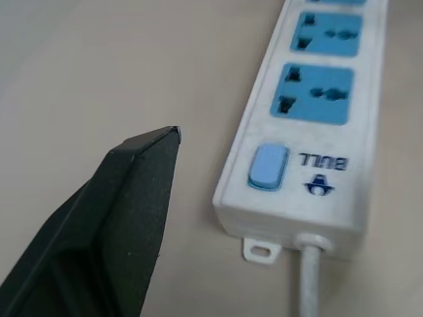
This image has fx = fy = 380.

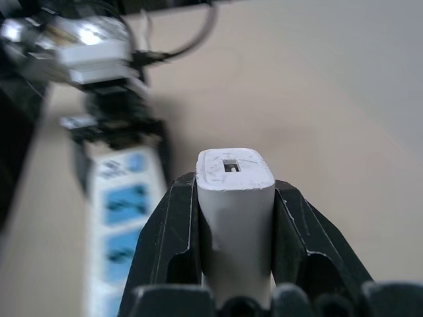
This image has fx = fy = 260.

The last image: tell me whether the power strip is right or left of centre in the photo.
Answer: left
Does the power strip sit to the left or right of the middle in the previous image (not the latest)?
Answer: right
